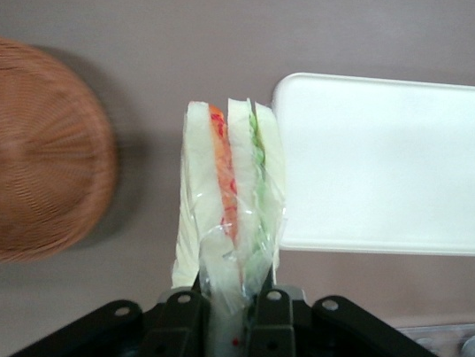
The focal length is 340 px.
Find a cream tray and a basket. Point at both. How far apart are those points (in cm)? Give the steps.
Cream tray: pixel (399, 164), depth: about 52.0 cm
Basket: pixel (49, 160), depth: about 47.7 cm
Difference in the image plane: about 50.4 cm
Depth difference = 52.0 - 47.7 = 4.3 cm
Straight-line distance = sqrt(difference in the image plane^2 + depth difference^2) = sqrt(50.4^2 + 4.3^2) = 50.6 cm
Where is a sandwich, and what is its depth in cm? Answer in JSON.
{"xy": [228, 195], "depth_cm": 16.6}
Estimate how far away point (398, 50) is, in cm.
48.7
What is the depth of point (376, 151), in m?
0.514
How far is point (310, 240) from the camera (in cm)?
53.8
